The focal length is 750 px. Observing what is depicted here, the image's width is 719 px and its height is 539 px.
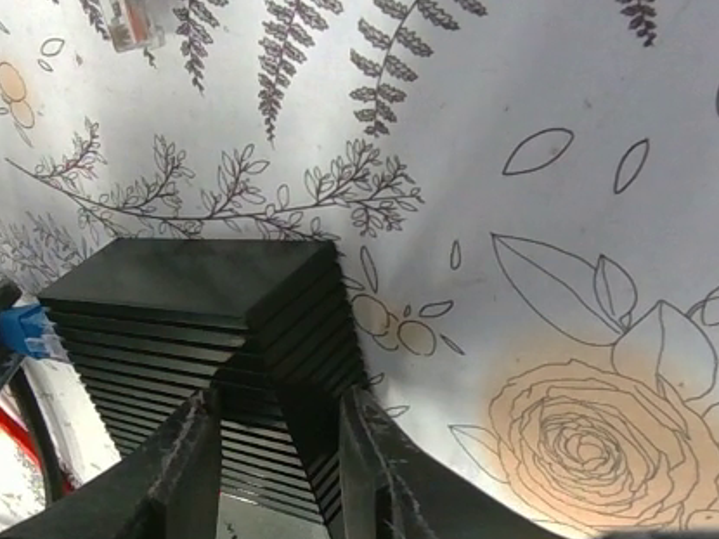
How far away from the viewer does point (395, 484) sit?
0.304 feet

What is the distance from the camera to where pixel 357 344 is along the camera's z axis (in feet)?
0.507

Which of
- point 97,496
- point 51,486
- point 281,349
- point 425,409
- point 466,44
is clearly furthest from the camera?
point 51,486

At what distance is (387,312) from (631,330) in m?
0.046

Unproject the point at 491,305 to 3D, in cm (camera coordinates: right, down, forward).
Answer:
(2.3, 0.7, 13.4)

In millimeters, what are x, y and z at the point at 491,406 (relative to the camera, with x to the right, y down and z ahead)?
(25, 26, 146)

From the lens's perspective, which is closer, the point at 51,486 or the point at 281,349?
the point at 281,349

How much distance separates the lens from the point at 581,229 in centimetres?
11.9

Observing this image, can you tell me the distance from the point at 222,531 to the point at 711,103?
130mm

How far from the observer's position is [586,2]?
0.103 metres

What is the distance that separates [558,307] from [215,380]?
0.064 meters

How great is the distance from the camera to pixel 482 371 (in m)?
0.143

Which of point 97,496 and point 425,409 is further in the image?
point 425,409

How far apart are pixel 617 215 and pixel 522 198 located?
0.57 inches

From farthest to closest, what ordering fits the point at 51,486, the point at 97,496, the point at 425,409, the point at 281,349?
the point at 51,486 > the point at 425,409 > the point at 281,349 > the point at 97,496

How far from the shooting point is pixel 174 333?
0.140 m

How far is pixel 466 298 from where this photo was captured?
0.136 m

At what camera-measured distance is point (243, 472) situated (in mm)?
152

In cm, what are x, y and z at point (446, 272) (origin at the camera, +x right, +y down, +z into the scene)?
(1.5, 0.1, 13.6)

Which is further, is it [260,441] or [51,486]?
[51,486]

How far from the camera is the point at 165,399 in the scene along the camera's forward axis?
154 mm

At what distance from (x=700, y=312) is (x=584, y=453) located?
0.122ft
